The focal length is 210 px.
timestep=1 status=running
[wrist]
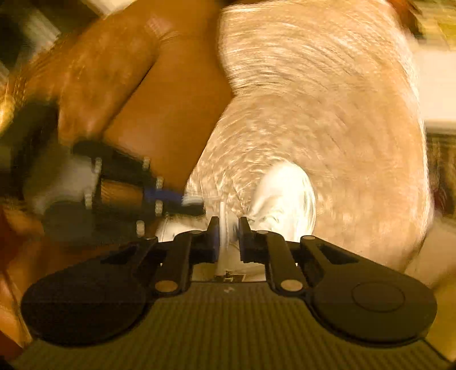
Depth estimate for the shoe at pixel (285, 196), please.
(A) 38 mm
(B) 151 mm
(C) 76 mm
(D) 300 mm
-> (D) 300 mm
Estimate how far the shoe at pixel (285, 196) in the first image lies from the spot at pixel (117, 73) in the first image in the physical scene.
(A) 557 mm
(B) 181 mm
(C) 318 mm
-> (A) 557 mm
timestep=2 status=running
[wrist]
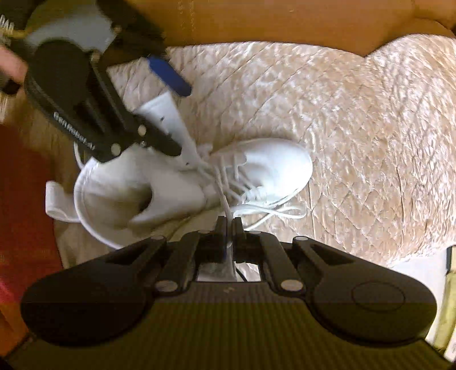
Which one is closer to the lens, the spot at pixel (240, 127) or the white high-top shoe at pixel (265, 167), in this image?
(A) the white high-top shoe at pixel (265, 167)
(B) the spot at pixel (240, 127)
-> (A) the white high-top shoe at pixel (265, 167)
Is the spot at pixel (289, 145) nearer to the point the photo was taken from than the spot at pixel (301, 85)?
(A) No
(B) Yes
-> (B) Yes
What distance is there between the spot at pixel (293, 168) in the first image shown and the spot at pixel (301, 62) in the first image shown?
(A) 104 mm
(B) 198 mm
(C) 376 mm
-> (C) 376 mm
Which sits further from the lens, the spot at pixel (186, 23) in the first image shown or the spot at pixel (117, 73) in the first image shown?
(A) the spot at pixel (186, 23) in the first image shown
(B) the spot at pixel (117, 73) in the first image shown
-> (A) the spot at pixel (186, 23) in the first image shown
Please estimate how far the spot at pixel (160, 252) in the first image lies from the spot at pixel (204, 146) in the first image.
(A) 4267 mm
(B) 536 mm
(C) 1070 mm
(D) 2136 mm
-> (B) 536 mm
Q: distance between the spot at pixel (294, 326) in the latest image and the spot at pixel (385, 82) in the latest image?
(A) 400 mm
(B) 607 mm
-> (B) 607 mm
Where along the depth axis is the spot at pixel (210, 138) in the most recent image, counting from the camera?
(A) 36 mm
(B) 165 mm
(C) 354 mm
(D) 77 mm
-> (C) 354 mm
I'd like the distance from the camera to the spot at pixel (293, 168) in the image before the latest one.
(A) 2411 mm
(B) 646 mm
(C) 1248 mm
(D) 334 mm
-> (D) 334 mm
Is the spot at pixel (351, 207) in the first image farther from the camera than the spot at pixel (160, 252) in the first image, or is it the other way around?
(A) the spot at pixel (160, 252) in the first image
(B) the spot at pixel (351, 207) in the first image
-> (B) the spot at pixel (351, 207) in the first image
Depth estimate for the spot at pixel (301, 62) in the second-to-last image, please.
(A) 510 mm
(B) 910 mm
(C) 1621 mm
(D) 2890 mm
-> (A) 510 mm
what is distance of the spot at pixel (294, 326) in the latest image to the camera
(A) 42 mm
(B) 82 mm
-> (A) 42 mm
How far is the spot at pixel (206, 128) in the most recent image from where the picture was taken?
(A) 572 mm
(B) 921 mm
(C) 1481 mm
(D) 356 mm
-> (D) 356 mm
